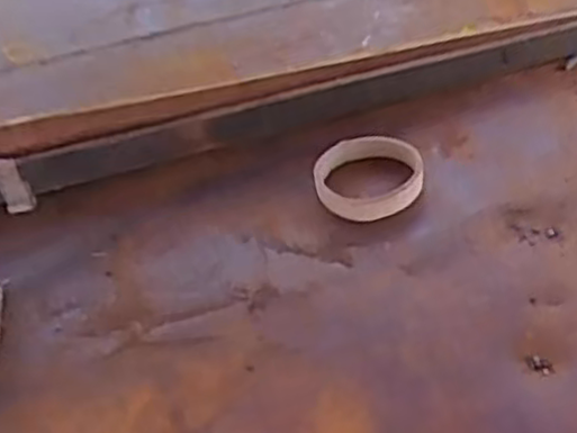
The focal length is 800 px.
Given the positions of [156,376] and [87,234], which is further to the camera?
[87,234]

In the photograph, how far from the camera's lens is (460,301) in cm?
56.5

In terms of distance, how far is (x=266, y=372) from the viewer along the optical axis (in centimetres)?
54.1

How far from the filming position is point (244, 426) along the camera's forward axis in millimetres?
513

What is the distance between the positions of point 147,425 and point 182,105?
11.55 inches

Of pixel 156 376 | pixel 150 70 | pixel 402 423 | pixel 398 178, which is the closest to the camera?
pixel 402 423

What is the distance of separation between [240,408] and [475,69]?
1.358ft

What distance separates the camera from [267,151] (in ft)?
2.398

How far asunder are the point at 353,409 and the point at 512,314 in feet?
0.447

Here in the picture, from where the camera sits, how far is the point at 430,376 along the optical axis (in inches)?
20.66

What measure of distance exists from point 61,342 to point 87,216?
13.9 cm

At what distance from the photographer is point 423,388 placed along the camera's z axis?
20.39 inches

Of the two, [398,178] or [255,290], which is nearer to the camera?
[255,290]

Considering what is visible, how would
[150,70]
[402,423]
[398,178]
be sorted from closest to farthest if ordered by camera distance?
[402,423], [398,178], [150,70]

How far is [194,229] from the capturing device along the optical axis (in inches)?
26.07

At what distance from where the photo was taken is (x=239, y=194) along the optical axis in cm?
69.6

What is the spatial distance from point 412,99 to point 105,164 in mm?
274

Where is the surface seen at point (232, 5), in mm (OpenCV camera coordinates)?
(-54, -226, 926)

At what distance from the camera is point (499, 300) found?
0.561 meters

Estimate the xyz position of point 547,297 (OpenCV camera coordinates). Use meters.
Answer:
(0.188, 0.058, 0.557)

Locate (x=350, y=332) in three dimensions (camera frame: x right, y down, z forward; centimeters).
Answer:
(4.4, 8.1, 55.5)

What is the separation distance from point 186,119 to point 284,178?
93mm

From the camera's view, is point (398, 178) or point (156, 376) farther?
point (398, 178)
